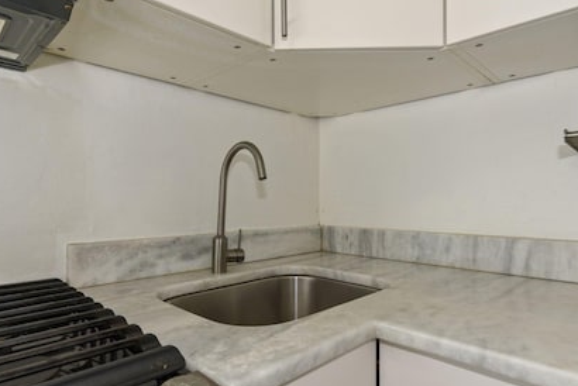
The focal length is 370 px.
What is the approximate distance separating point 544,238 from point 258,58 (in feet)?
3.22

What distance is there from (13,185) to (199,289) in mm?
539

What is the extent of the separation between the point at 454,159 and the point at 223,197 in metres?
0.80

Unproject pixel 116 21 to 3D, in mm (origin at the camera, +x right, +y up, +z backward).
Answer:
(-373, 370, -755)

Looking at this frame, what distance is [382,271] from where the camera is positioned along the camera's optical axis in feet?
3.96

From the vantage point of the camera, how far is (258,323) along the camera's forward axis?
120 cm

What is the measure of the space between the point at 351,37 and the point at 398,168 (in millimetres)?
658

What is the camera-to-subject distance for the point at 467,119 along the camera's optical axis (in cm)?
125

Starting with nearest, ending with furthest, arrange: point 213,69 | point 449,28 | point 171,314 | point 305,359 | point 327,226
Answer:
point 305,359 → point 171,314 → point 449,28 → point 213,69 → point 327,226

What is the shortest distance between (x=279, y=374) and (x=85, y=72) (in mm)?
913

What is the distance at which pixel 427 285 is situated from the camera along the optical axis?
3.36 feet

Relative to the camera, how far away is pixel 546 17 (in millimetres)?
776

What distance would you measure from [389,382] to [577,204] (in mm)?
768

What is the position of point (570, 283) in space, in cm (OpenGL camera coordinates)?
(77, -25, -105)

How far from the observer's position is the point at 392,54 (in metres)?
0.94

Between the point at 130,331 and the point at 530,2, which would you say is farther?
the point at 530,2

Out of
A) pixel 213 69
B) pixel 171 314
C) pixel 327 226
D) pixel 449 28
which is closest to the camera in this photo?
pixel 171 314

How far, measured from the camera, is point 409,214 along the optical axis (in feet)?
4.59

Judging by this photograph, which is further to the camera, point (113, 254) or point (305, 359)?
point (113, 254)

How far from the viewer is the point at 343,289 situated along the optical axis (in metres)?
1.20

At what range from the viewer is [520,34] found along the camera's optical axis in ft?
2.78

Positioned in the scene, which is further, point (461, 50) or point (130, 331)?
point (461, 50)

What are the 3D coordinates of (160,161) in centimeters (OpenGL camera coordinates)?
(-41, 10, -113)
